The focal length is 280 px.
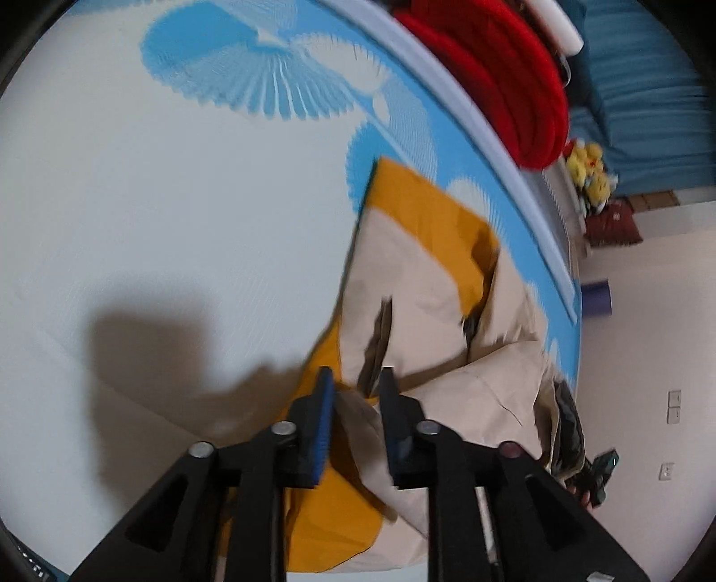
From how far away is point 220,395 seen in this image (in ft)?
0.49

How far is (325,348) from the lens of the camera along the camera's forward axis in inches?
7.49

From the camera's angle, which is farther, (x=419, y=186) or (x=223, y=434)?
(x=419, y=186)

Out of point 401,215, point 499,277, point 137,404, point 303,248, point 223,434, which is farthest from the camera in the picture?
point 499,277

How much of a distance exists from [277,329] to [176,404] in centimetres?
8.5

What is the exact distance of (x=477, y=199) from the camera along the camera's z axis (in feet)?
1.33

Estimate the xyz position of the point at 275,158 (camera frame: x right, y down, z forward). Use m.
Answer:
(-0.063, -0.114, 0.188)

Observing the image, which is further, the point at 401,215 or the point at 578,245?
the point at 578,245

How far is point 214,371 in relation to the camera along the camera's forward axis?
15.0 centimetres

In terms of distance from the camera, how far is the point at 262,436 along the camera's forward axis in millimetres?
73

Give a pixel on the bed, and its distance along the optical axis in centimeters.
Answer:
[134, 224], 12.2 centimeters

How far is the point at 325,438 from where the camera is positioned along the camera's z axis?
8.1 cm

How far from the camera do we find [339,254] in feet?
0.72

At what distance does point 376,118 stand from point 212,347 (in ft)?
0.96

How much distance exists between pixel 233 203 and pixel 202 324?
0.08m

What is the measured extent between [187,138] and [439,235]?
24.4 centimetres

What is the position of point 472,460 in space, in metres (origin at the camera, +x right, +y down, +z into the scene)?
(0.035, 0.047, 0.068)

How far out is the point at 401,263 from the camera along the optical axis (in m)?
0.22
